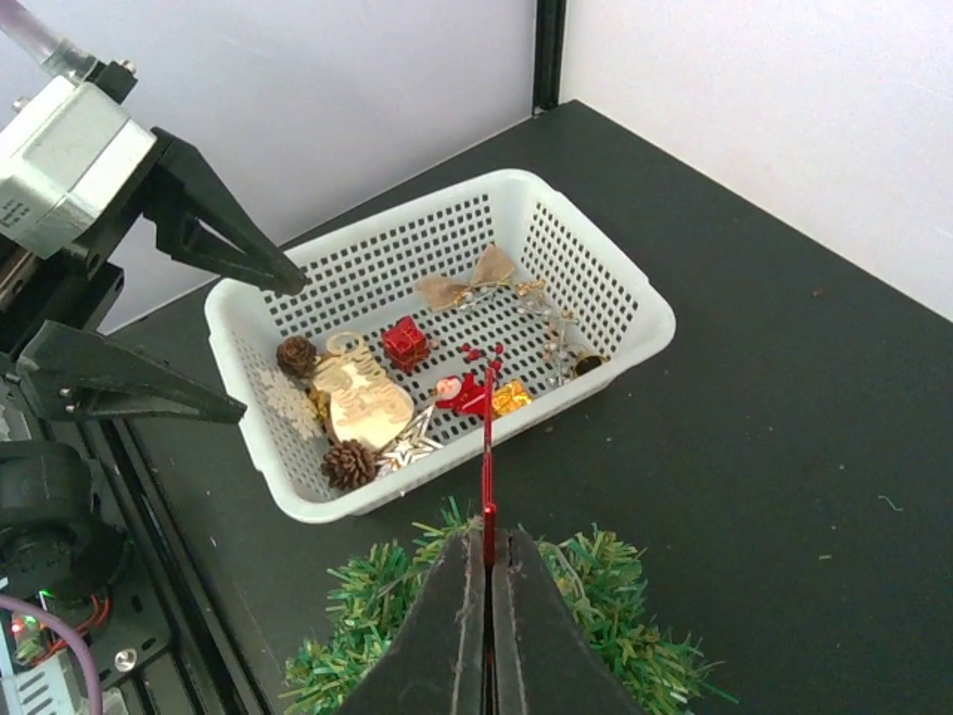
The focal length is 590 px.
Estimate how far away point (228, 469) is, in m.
0.535
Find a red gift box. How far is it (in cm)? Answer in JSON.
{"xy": [405, 343], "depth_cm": 55.7}
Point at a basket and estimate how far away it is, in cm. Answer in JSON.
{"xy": [365, 267], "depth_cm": 58.3}
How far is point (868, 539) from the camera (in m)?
0.469
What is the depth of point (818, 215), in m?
0.650
